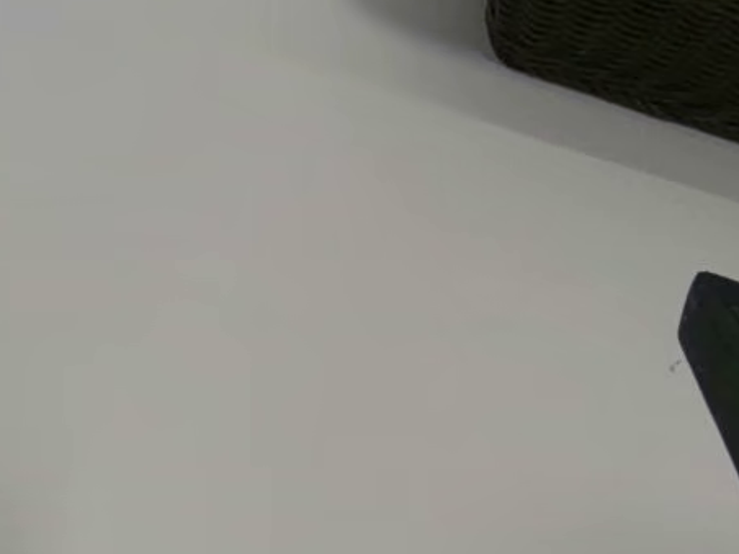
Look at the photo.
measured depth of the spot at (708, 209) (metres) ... 0.534
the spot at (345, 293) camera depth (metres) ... 0.434
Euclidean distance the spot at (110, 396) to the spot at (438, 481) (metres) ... 0.122
